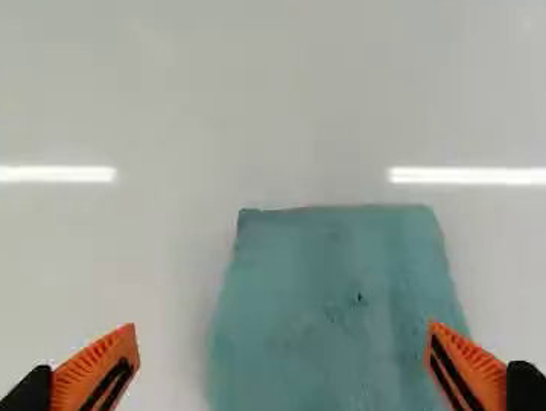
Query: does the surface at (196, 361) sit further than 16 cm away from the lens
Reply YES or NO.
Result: YES
